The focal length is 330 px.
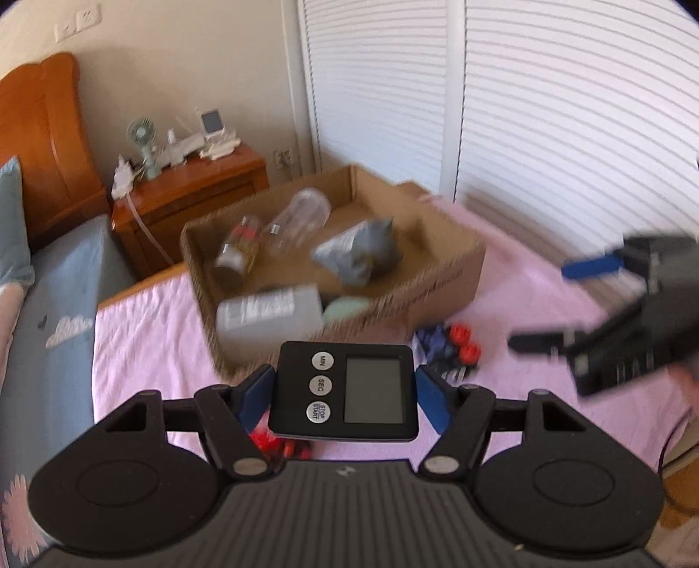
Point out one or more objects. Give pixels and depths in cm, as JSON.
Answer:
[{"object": "black digital timer", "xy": [345, 391], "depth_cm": 13.7}]

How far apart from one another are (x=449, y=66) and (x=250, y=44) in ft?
2.70

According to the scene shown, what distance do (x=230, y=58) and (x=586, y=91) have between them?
1.12m

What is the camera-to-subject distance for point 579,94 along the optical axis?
0.34 meters

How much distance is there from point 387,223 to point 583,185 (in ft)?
1.25

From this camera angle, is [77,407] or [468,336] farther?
[77,407]

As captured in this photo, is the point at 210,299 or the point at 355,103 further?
the point at 355,103

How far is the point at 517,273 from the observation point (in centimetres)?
35.5

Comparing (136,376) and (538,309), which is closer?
(136,376)

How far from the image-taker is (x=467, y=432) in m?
0.07

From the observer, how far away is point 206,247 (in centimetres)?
38.4

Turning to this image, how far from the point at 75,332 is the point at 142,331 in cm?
29.2

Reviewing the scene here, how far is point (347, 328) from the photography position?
233mm

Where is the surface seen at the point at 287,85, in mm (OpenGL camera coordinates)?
(-232, 825, -1089)

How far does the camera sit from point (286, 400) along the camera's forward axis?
0.13 meters

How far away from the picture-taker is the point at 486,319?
1.028 ft

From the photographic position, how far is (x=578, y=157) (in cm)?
39.9

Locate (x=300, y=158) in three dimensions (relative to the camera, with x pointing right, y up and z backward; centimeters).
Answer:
(-19.4, 58.4, -131.7)
